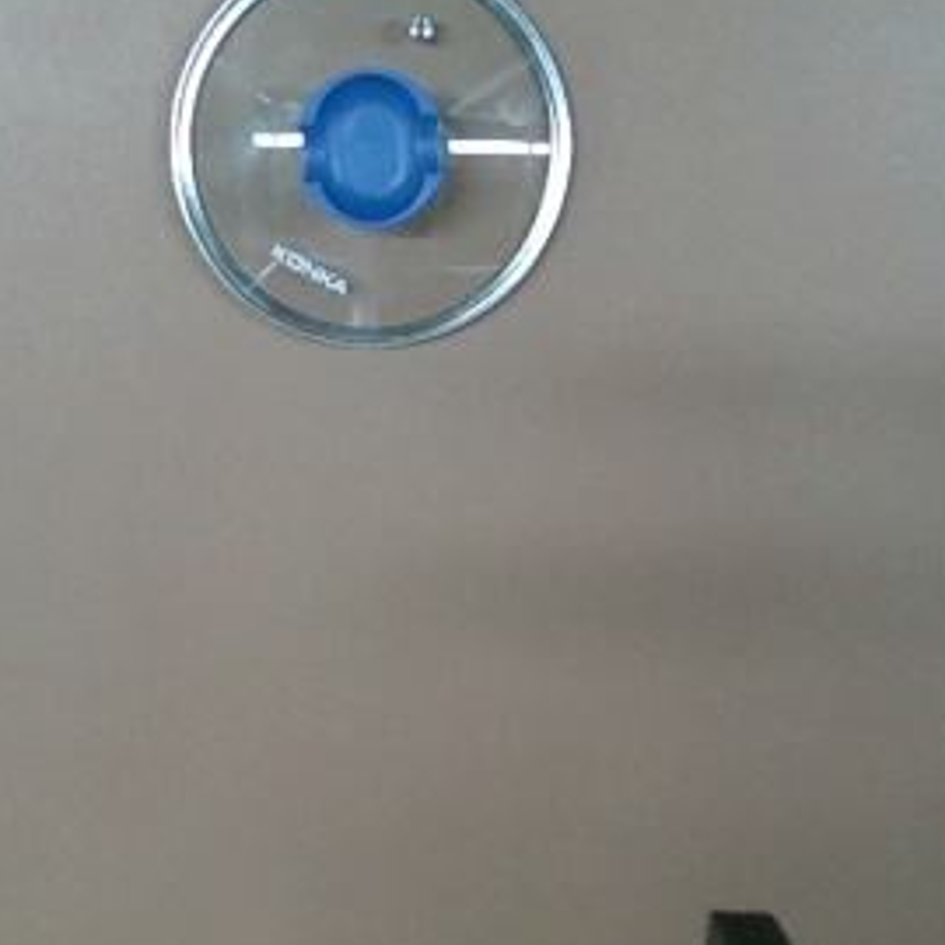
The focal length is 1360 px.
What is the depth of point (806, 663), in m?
0.648
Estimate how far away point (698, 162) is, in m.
0.598
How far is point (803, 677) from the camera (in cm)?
64.9
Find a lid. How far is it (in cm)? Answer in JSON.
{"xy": [369, 110], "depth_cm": 53.9}
